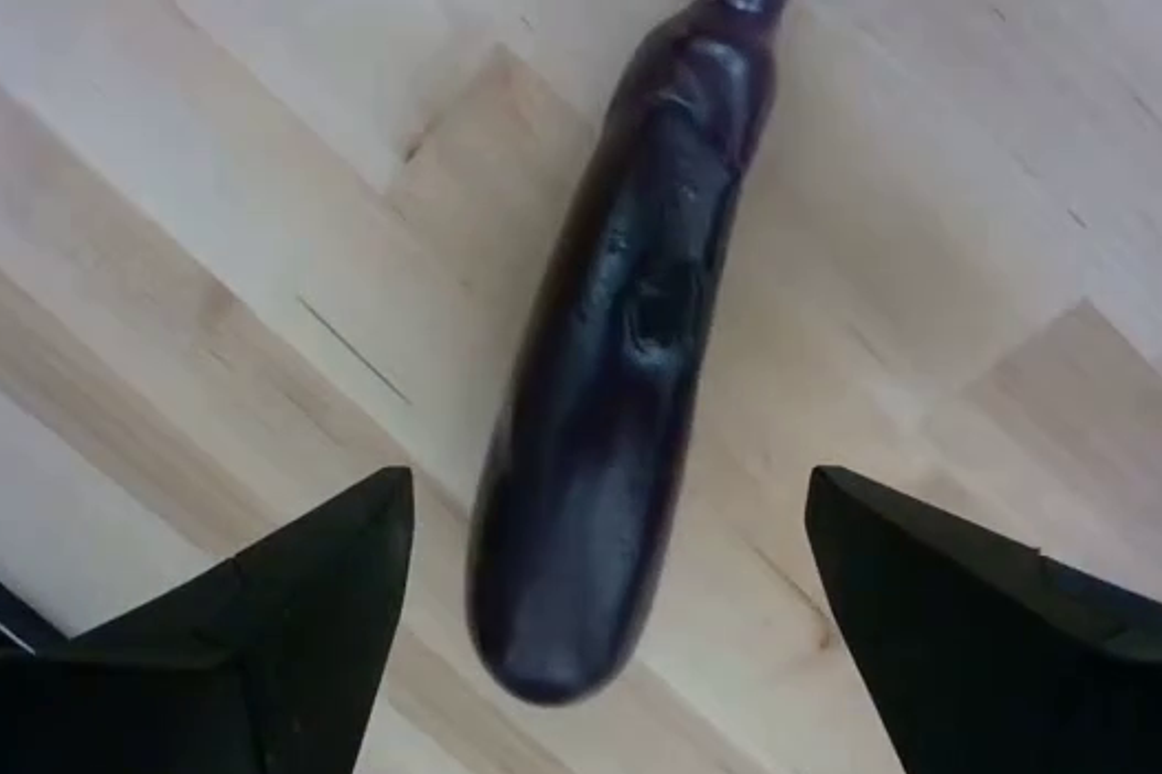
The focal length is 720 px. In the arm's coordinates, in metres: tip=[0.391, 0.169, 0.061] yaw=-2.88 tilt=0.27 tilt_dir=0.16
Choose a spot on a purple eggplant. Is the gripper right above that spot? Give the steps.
Purple eggplant: at (618, 389)
Where the gripper would land: (658, 439)
Gap right in the picture ≈ -0.007 m
Gap up in the picture ≈ 0.009 m
Picture right, in the arm's axes = (cos(yaw), sin(yaw)) = (cos(-2.88), sin(-2.88)) = (-0.966, -0.259)
Picture up, in the arm's axes = (-sin(yaw), cos(yaw)) = (0.259, -0.966)
Move = gap right · picture right + gap up · picture up = -0.007 · (-0.966, -0.259) + 0.009 · (0.259, -0.966) = (0.009, -0.007) m
New position = tip + move = (0.391, 0.169) + (0.009, -0.007) = (0.400, 0.162) m
Length of the move = √(0.009² + (-0.007)²) = 0.011 m
Lined up (within 0.02 m)? 0.011 < 0.02, so yes
